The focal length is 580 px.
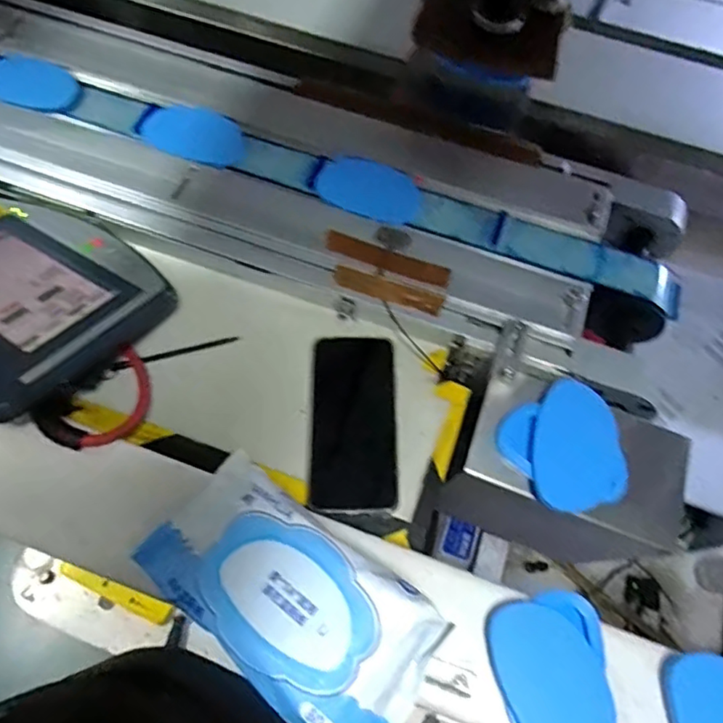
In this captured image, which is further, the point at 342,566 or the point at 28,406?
the point at 28,406

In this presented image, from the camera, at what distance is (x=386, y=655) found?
0.362 meters

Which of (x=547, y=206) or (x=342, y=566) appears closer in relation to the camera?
(x=342, y=566)

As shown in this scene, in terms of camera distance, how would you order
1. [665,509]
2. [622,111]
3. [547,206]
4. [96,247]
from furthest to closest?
[622,111]
[547,206]
[96,247]
[665,509]

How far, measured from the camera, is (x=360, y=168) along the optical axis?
599 millimetres

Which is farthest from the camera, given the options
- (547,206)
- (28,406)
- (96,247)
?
(547,206)

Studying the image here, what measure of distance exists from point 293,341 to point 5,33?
0.517 metres

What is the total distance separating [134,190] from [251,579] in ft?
1.348

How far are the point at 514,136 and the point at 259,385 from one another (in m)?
0.398

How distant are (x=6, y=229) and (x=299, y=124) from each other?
0.306 m

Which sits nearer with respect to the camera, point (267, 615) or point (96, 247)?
point (267, 615)

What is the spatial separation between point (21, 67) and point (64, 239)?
0.239 metres

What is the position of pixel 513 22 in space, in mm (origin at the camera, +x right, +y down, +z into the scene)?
(154, -343, 588)

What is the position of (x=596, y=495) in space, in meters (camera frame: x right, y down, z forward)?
(0.189, 0.107, 0.467)

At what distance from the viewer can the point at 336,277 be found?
22.31 inches

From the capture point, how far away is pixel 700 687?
419 mm

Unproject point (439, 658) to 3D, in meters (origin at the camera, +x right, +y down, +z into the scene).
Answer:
(0.056, 0.213, 0.417)

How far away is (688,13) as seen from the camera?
991mm

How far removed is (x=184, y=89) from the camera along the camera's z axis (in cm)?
64.4

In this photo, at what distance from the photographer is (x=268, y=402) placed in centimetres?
54.1

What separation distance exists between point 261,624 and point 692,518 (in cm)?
114.2

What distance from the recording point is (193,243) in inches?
22.65

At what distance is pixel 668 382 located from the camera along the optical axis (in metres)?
1.081
